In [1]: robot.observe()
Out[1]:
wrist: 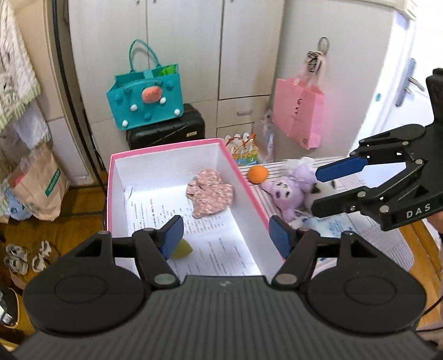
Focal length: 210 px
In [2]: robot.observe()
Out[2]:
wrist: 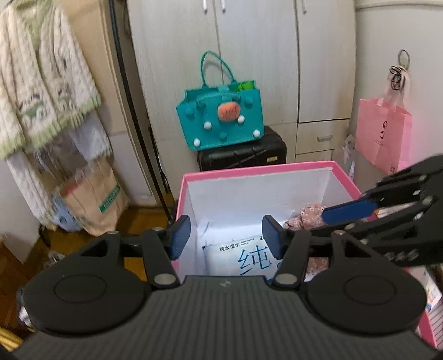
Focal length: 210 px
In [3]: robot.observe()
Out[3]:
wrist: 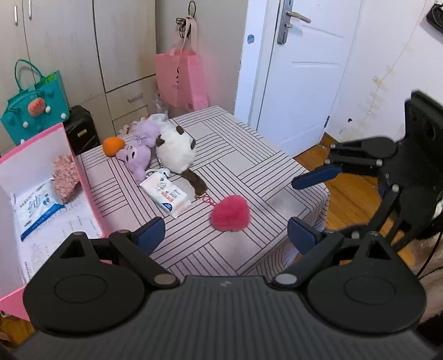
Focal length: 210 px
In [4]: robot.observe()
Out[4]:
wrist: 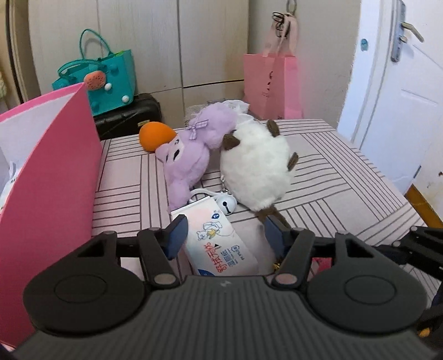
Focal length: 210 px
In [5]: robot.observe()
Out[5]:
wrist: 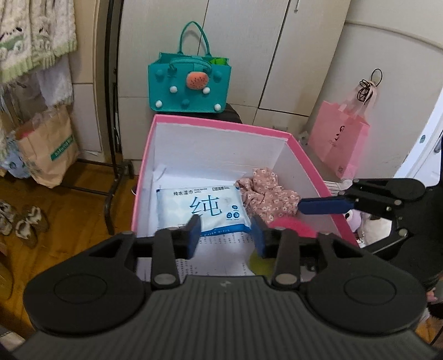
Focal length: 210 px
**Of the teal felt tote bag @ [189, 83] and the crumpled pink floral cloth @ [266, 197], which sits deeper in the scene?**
It would be the teal felt tote bag.

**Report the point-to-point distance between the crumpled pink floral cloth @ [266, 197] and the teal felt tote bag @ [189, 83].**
Approximately 54.6cm.

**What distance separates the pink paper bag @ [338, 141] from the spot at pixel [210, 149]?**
73.7cm

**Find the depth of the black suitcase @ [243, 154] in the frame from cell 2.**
About 78.1cm from the camera.

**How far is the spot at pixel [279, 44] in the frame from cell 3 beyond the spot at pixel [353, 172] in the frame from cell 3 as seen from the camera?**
48.2cm more distance.

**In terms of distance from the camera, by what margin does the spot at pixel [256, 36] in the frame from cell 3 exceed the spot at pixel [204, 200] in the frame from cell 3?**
Around 25.1cm, I think.

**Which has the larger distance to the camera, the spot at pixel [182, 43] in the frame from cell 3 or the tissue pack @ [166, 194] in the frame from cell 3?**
That's the spot at pixel [182, 43] in the frame from cell 3.

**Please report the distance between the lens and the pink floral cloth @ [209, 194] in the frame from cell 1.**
I'd estimate 36.4cm.

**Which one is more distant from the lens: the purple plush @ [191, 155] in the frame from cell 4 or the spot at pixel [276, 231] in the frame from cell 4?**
The more distant is the purple plush @ [191, 155] in the frame from cell 4.

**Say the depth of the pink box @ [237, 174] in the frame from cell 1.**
Depth: 33.1cm.

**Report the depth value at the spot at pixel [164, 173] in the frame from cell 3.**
Close to 37.0cm.

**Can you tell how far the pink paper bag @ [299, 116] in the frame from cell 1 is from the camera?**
Looks like 88.4cm.

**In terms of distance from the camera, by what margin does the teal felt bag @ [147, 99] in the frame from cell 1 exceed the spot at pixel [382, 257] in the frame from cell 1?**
Depth difference is 66.3cm.

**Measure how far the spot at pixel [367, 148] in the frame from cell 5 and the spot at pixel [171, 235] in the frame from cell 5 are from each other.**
Best guess: 88.8cm.

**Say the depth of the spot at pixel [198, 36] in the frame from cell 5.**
The camera is 73.5cm from the spot at pixel [198, 36] in the frame from cell 5.

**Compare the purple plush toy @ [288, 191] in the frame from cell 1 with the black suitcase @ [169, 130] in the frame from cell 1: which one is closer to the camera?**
The purple plush toy, by the look of it.

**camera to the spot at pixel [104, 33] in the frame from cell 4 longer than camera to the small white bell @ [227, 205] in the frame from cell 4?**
yes

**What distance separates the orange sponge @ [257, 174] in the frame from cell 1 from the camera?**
The orange sponge @ [257, 174] in the frame from cell 1 sits about 44.1cm away.

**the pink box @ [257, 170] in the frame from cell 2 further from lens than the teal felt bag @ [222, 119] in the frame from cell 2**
no

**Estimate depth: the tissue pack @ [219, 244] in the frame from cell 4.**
Its depth is about 15.3cm.

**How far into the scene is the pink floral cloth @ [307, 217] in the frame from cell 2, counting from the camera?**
Depth: 26.1cm.

